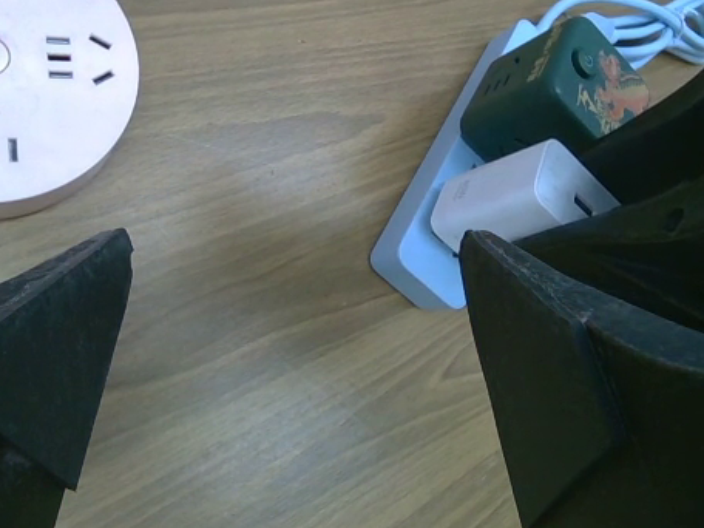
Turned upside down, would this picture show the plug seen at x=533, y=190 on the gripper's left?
yes
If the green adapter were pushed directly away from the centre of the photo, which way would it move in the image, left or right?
right
